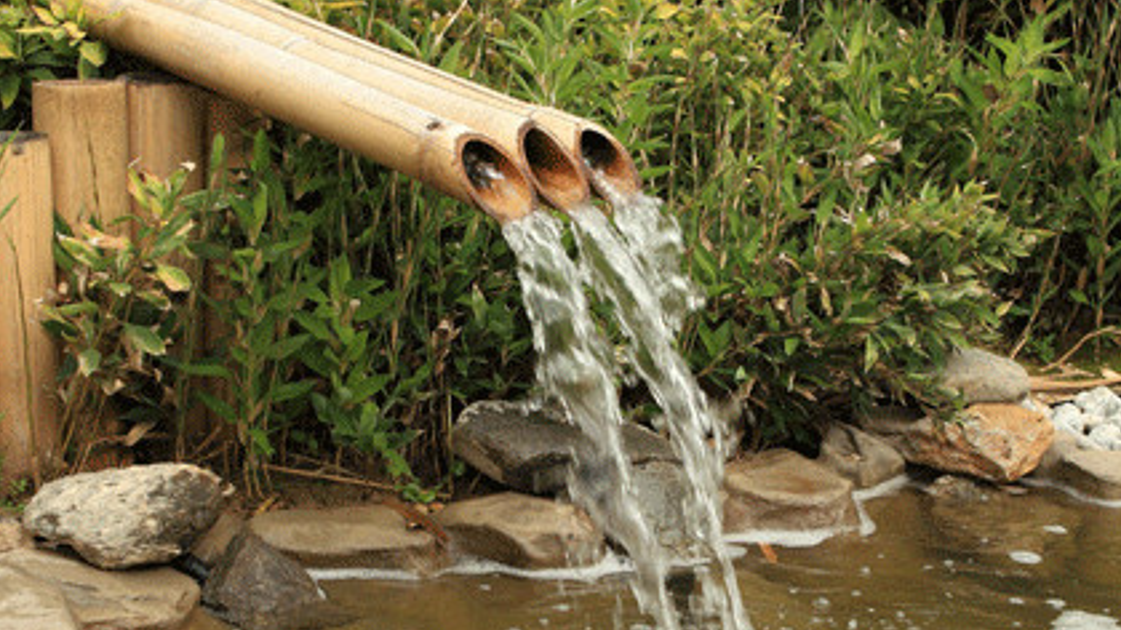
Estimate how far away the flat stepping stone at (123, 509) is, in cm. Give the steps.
Edge pixels: (23, 526), (222, 504)
True size ≈ 35.1 cm
Size in pixels = sqrt((222 - 23)^2 + (526 - 504)^2) = 200 px
Focal length ≈ 1920 px
Distance from the camera = focal length * true size / size in pixels = 1920 * 35.1 / 200 = 337.0 cm
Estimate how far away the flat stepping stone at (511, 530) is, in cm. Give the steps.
Edge pixels: (436, 516), (605, 545)
True size ≈ 32.9 cm
Size in pixels = sqrt((605 - 436)^2 + (545 - 516)^2) = 171 px
Distance from the camera = focal length * true size / size in pixels = 1920 * 32.9 / 171 = 369.4 cm
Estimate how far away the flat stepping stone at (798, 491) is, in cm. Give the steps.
Edge pixels: (723, 492), (853, 489)
True size ≈ 26.9 cm
Size in pixels = sqrt((853 - 723)^2 + (492 - 489)^2) = 130 px
Distance from the camera = focal length * true size / size in pixels = 1920 * 26.9 / 130 = 397.3 cm
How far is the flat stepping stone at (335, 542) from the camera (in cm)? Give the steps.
Edge pixels: (251, 530), (433, 536)
True size ≈ 34.3 cm
Size in pixels = sqrt((433 - 251)^2 + (536 - 530)^2) = 182 px
Distance from the camera = focal length * true size / size in pixels = 1920 * 34.3 / 182 = 361.8 cm
